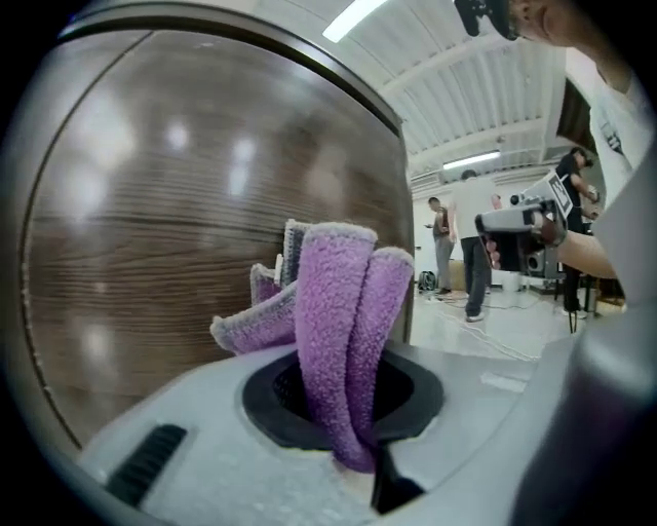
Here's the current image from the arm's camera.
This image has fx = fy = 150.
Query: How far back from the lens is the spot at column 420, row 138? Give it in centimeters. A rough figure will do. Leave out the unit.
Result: 229
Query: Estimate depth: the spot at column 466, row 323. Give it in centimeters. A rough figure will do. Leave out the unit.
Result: 101
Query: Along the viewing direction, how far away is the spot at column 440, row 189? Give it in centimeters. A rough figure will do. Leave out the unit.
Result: 344
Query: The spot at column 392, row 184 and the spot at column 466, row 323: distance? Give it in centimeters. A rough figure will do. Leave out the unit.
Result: 148
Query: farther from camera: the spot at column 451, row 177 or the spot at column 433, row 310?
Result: spot at column 451, row 177
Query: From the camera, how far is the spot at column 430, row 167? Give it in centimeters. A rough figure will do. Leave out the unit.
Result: 313
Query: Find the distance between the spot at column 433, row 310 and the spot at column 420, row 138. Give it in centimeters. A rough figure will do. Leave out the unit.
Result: 308
